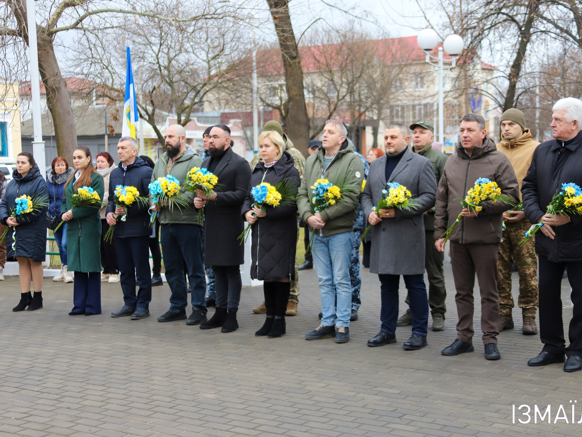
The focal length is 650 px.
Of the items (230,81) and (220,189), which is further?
(230,81)

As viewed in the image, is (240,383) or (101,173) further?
(101,173)

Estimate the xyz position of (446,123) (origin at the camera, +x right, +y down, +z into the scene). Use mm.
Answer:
(10347, -6325, 43274)

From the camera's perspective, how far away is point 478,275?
6.26m

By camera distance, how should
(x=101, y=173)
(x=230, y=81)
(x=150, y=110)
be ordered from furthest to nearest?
(x=150, y=110), (x=230, y=81), (x=101, y=173)

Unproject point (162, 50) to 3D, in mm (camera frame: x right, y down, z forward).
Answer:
(-6195, -8082, 31481)

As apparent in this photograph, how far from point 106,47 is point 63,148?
3188 millimetres

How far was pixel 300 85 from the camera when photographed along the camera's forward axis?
55.5 feet

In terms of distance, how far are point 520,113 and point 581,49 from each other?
11.1 m

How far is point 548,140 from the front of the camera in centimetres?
586

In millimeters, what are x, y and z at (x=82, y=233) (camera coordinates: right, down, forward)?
(-2692, 194, 8433)

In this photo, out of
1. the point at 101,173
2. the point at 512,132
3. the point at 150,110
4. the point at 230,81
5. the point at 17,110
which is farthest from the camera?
the point at 150,110

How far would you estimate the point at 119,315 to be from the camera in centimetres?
836

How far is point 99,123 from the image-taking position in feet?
156

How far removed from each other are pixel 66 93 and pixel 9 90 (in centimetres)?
115

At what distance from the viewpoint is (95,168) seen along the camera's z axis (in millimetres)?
8792

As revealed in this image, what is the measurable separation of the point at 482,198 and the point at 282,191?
2.14 meters

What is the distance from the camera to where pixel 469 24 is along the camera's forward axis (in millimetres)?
17265

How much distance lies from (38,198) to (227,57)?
24.3 m

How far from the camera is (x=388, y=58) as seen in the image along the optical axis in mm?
47921

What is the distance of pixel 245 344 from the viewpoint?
686 centimetres

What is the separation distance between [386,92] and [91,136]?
871 inches

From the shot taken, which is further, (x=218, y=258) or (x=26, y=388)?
(x=218, y=258)
